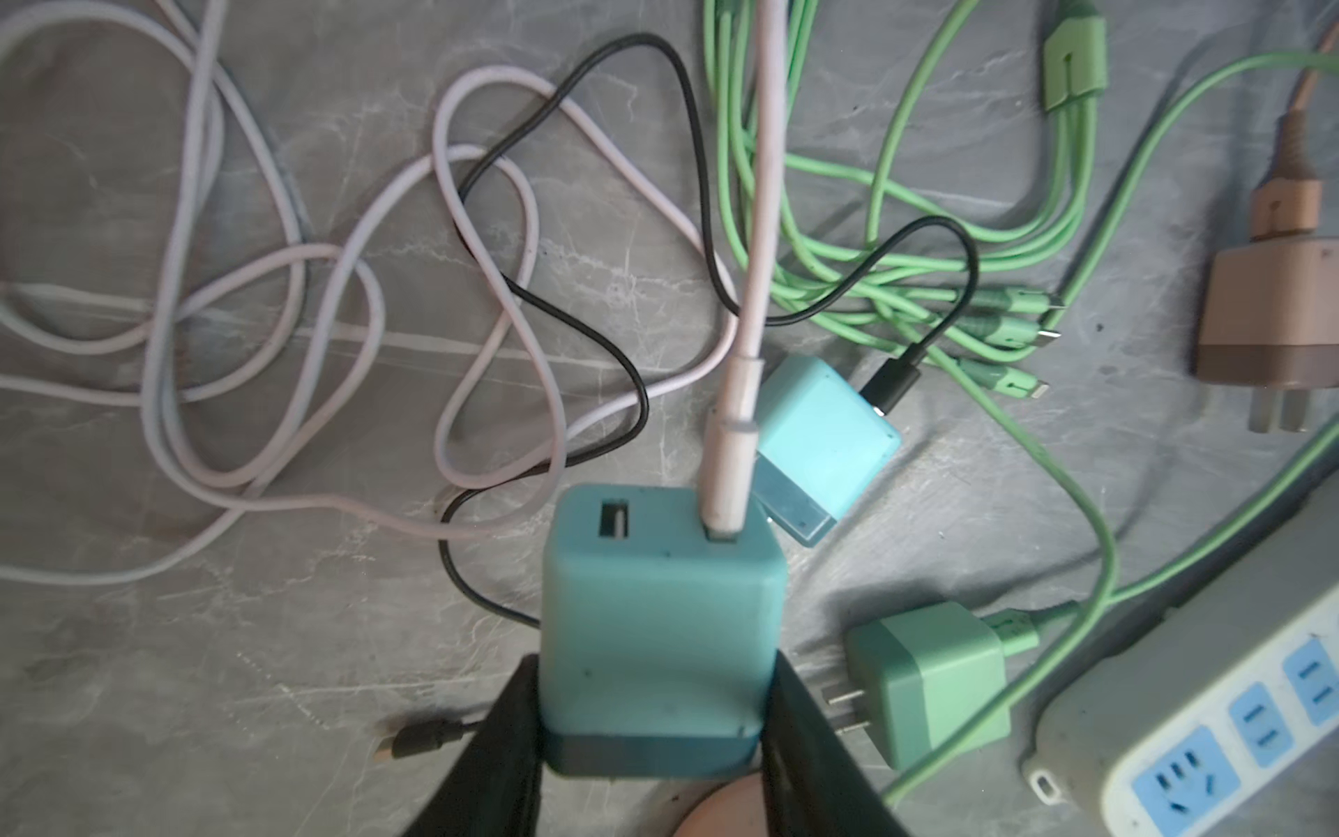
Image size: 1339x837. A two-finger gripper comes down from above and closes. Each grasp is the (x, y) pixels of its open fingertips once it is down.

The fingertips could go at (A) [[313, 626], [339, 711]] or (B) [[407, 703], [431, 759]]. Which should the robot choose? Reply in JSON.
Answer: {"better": "B", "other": "misses"}

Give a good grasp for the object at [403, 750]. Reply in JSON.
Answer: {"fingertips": [[410, 693], [434, 765]]}

